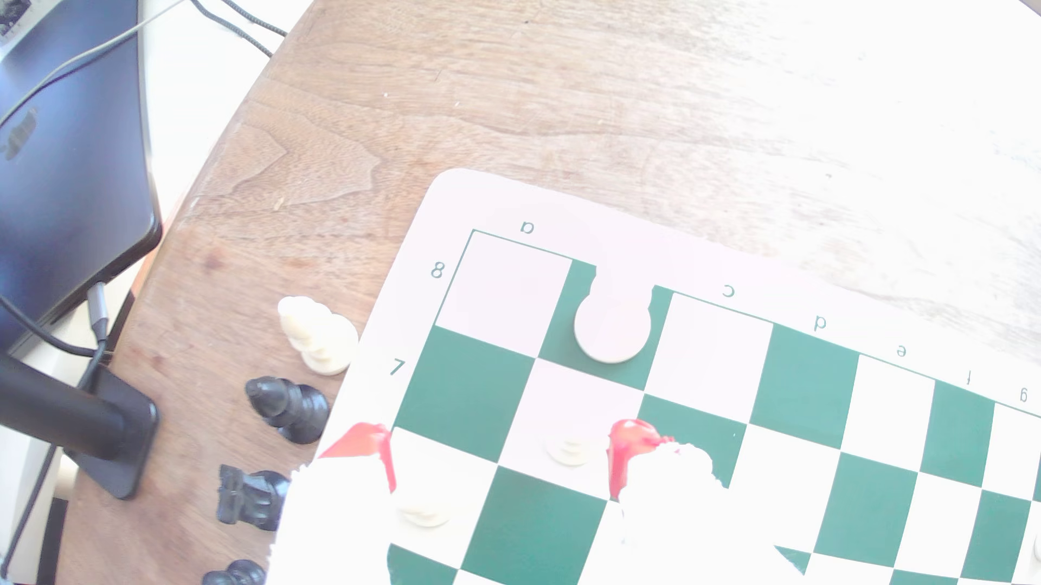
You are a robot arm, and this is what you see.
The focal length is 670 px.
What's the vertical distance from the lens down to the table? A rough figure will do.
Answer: 9 inches.
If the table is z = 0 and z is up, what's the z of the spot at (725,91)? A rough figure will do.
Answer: 0 inches.
